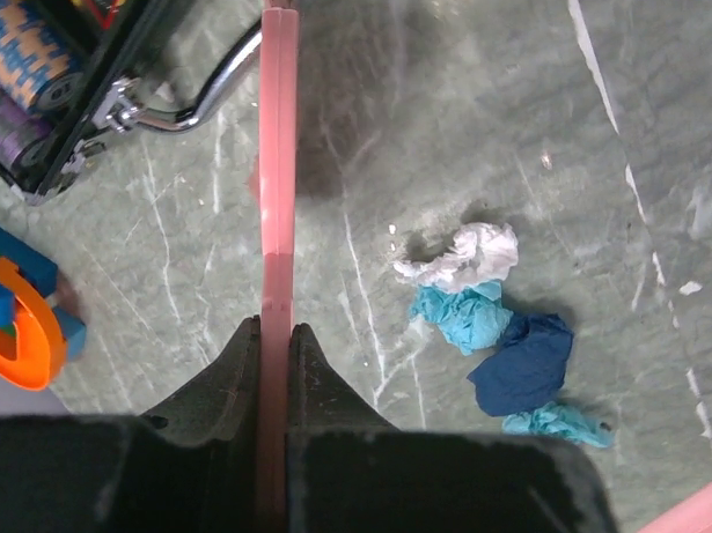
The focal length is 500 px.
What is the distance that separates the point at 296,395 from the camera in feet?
0.293

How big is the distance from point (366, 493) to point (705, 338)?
25.0 cm

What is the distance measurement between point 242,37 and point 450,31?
0.089 meters

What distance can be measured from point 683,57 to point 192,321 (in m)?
0.294

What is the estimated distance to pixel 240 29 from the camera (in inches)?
8.70

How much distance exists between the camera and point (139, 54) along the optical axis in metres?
0.210

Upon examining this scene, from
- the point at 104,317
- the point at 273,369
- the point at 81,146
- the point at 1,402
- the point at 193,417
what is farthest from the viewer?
the point at 1,402

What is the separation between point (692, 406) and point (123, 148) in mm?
324

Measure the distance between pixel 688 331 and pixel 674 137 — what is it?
0.089m

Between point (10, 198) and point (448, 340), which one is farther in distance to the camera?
point (10, 198)

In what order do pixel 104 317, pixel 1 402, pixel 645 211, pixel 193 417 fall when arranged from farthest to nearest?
1. pixel 1 402
2. pixel 104 317
3. pixel 645 211
4. pixel 193 417

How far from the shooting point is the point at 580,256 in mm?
230

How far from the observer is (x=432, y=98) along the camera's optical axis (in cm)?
21.4

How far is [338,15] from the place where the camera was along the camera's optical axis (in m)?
0.207

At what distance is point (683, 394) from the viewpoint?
250 mm

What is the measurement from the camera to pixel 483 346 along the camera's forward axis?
24.5 cm

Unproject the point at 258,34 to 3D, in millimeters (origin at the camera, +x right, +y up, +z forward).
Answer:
(-42, 100, 213)

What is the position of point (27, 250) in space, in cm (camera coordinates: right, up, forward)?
(-24.8, 1.2, 35.1)

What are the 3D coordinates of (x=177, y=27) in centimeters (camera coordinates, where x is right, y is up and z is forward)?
(-8.3, 11.2, 22.5)

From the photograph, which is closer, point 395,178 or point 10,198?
point 395,178

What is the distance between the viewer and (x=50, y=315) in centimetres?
34.2

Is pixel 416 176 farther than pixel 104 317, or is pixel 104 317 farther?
pixel 104 317

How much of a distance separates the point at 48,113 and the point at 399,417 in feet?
0.877
